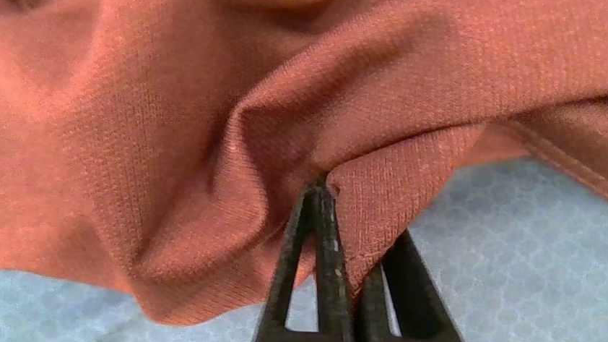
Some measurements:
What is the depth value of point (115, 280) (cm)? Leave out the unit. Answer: 13.6
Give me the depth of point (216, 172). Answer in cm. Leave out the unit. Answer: 12.7
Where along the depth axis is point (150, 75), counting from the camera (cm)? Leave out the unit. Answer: 10.7
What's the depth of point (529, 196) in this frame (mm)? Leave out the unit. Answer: 147
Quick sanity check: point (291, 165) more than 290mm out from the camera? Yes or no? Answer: no
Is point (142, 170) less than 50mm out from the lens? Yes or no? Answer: no
